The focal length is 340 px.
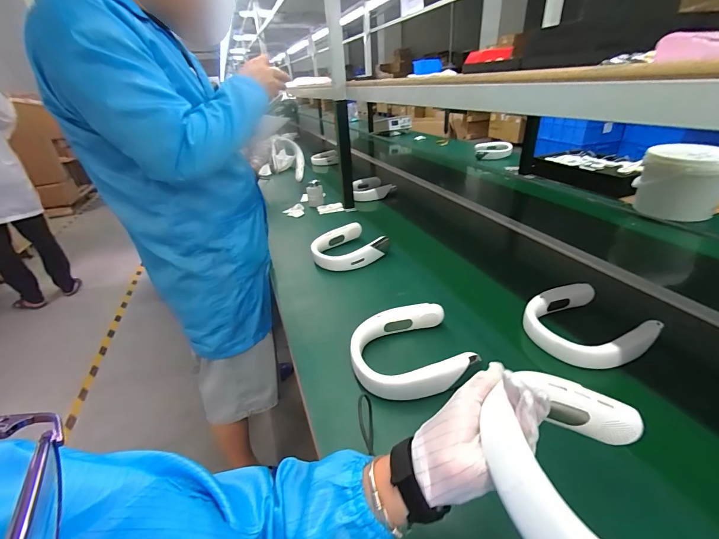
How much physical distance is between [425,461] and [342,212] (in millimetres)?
1155

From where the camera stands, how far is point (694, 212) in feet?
3.520

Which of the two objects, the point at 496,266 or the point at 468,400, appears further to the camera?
the point at 496,266

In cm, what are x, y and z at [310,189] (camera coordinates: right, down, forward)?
(-20.3, -33.1, 139.6)

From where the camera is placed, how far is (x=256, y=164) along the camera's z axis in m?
1.562

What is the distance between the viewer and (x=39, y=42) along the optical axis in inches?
19.78

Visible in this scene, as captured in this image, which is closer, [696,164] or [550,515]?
[550,515]

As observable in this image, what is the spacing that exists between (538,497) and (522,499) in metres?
0.011

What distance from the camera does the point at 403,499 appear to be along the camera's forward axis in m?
0.296

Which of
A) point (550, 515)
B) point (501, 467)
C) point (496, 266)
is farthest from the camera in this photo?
point (496, 266)

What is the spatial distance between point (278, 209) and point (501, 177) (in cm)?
119.2

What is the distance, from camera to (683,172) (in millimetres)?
1035

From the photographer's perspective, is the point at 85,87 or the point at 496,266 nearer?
the point at 85,87

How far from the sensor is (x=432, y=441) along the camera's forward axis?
0.306 metres

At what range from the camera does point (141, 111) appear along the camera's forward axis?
0.560 meters

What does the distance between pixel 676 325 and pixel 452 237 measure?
2.967 ft

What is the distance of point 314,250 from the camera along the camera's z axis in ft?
3.203

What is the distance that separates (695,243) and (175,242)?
1.531 m

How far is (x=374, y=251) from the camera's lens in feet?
3.096

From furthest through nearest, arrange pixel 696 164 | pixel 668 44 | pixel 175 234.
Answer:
1. pixel 696 164
2. pixel 175 234
3. pixel 668 44

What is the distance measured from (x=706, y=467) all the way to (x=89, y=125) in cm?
108.7

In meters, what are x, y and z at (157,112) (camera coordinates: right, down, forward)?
(-0.343, -0.266, 0.571)

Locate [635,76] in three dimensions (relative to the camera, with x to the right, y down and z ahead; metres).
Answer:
(0.284, -0.199, 0.346)
